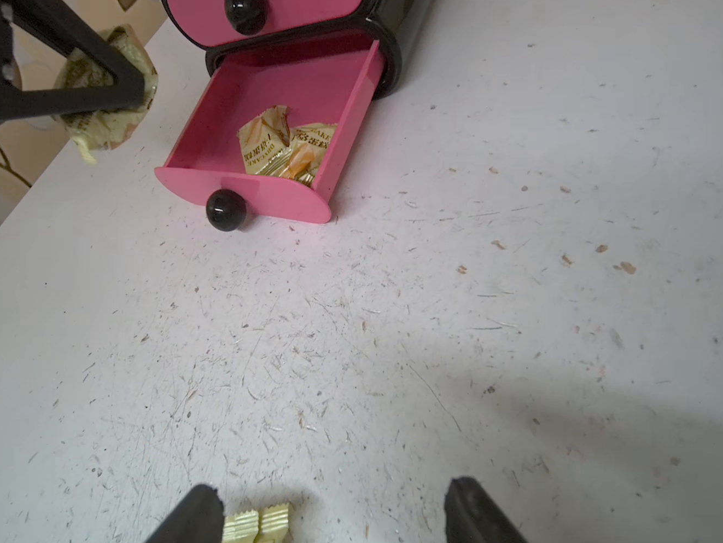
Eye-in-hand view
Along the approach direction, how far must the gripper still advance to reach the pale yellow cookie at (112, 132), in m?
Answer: About 0.167 m
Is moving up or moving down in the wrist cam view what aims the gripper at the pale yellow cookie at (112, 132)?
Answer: Up
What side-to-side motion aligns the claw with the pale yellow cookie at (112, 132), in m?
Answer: Left 0.126 m
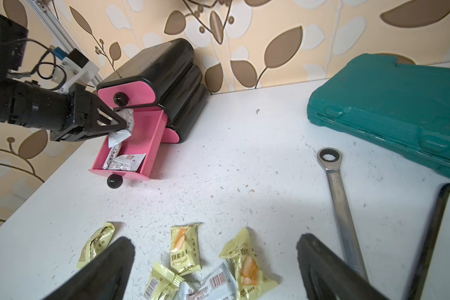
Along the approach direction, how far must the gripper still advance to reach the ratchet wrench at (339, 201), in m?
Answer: About 0.132 m
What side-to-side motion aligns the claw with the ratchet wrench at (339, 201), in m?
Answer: Right 0.186 m
